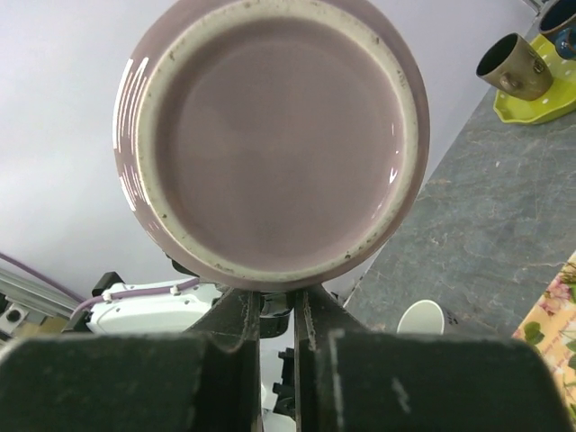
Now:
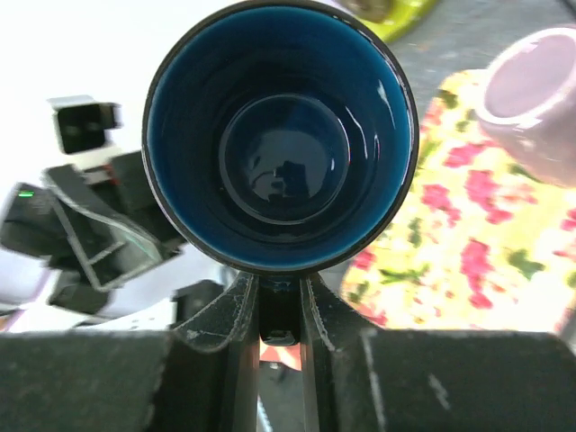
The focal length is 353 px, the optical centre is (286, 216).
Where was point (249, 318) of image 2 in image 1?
on the gripper
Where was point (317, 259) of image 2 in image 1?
moved
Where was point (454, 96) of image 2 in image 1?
out of view
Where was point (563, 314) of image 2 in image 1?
out of view
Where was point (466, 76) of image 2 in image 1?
out of view
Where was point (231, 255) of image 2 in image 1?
moved
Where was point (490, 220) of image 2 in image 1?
out of view
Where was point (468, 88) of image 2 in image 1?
out of view
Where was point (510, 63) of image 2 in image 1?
out of view
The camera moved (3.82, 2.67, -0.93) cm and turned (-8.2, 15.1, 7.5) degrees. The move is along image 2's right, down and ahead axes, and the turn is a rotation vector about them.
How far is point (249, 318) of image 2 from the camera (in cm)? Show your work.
In image 1: it moves with the camera, so can't triangulate
Depth ≈ 8.5 cm
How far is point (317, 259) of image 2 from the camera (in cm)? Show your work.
In image 1: it moved, so can't triangulate
Depth ≈ 11.1 cm
